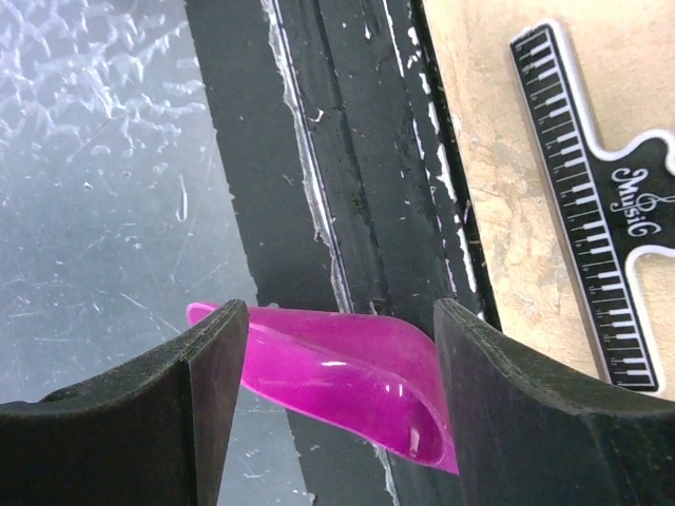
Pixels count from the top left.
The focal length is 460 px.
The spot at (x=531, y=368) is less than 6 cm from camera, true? no
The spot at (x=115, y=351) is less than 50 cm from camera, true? yes
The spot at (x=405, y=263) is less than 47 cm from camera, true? yes
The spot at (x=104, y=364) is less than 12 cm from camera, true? no
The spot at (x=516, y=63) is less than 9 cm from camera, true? no
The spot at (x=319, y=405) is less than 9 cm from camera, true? no
